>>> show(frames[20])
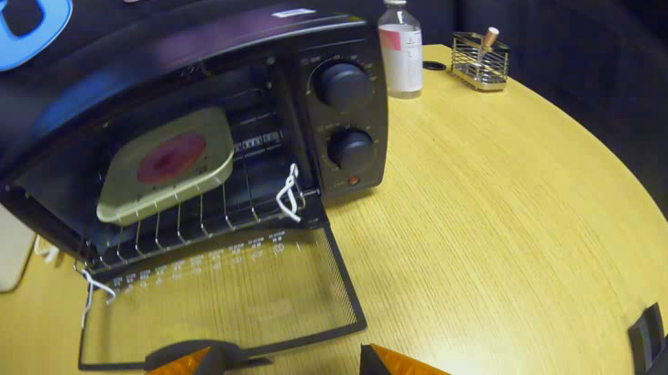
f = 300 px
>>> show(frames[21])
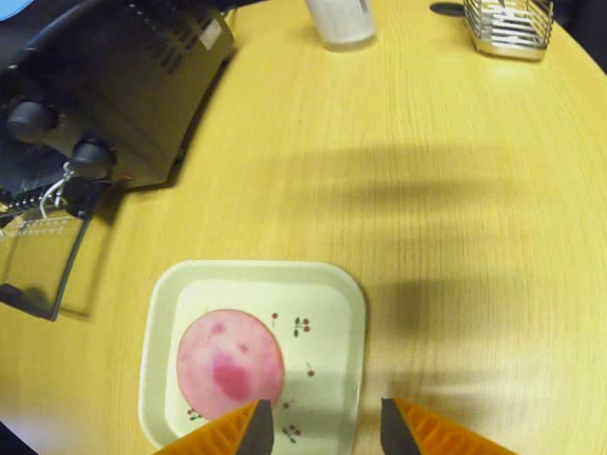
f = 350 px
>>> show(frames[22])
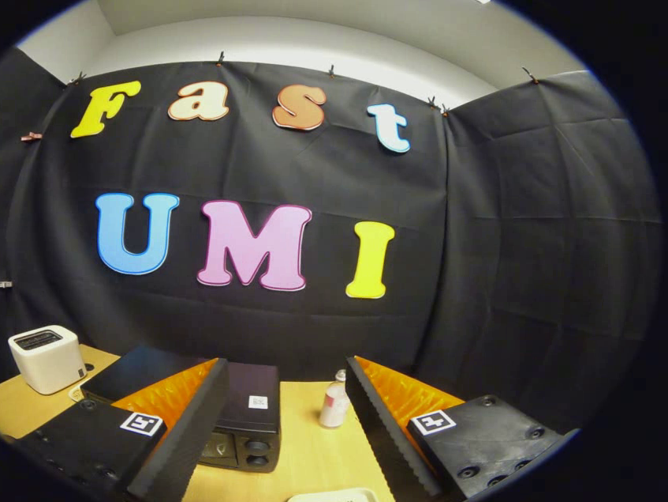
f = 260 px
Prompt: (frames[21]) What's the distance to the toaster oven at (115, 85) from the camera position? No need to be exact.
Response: Estimated at 21 cm.

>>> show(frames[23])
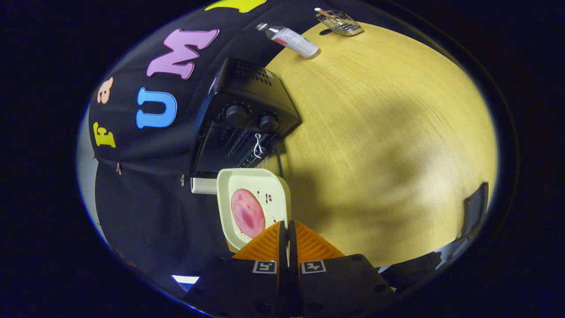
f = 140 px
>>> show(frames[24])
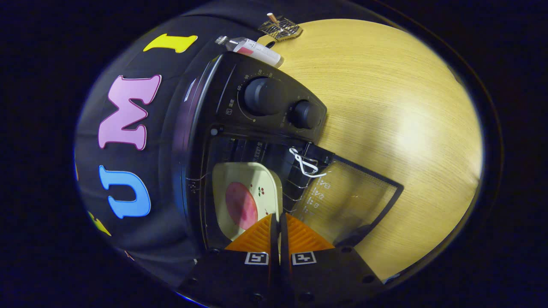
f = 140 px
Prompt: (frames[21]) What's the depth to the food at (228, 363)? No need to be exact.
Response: It's roughly 21 cm from the lens.

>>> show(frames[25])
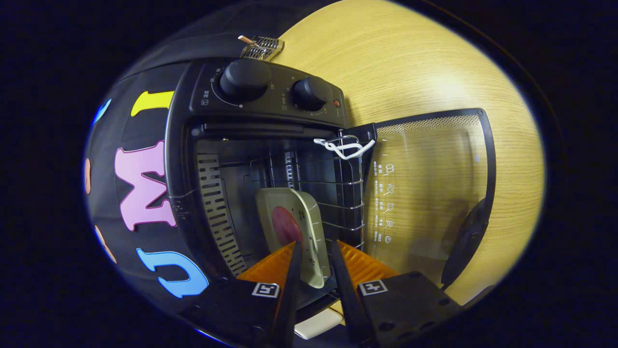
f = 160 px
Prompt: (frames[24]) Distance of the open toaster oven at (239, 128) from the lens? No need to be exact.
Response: 11 cm, roughly.

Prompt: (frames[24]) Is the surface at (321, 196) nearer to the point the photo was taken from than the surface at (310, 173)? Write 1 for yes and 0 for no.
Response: 0

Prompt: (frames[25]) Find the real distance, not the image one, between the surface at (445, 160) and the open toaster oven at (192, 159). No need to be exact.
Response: Just about 23 cm.

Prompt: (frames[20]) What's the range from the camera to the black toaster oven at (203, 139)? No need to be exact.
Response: Roughly 30 cm from the viewpoint.

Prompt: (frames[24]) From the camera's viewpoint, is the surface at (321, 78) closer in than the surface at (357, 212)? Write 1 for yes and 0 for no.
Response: 0

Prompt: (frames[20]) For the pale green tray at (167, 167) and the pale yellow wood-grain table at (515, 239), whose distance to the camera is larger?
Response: It would be the pale green tray.

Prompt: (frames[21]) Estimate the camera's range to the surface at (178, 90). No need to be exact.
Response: 29 cm or so.

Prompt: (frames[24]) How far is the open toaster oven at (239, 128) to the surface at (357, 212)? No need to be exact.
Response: I get 22 cm.

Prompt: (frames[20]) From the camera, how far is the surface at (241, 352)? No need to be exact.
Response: The surface at (241, 352) sits about 20 cm away.

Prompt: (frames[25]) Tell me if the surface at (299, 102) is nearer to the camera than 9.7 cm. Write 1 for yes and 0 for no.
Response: 0

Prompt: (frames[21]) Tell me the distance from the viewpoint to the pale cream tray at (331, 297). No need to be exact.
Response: Its depth is about 21 cm.

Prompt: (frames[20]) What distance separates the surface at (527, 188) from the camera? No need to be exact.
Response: I'd say 28 cm.

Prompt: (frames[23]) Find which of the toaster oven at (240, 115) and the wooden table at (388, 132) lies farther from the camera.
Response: Looks like the toaster oven.

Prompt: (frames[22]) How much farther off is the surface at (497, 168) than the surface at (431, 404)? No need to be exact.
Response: Roughly 73 cm farther from the camera.

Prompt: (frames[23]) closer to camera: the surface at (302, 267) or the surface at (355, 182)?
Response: Going with the surface at (302, 267).

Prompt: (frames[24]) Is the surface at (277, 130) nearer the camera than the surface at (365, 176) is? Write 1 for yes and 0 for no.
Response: 1

